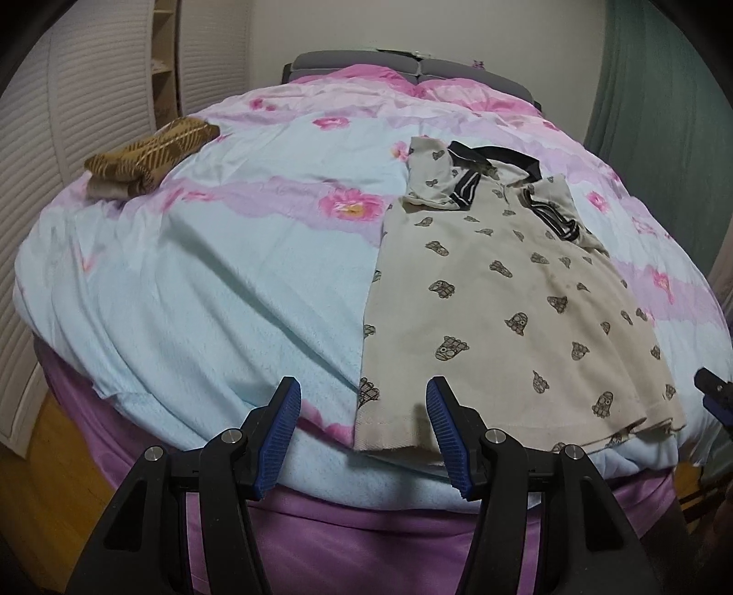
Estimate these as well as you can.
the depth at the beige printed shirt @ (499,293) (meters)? 0.205 meters.
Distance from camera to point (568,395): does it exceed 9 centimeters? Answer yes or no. Yes.
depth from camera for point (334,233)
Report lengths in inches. The camera is 9.9 inches from point (334,233).
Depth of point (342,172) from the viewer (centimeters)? It's 35.4 centimeters away.
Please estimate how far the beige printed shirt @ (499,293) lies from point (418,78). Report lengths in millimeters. Roughly 2021 millimeters.
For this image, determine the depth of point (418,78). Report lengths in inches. I'd estimate 55.8 inches.
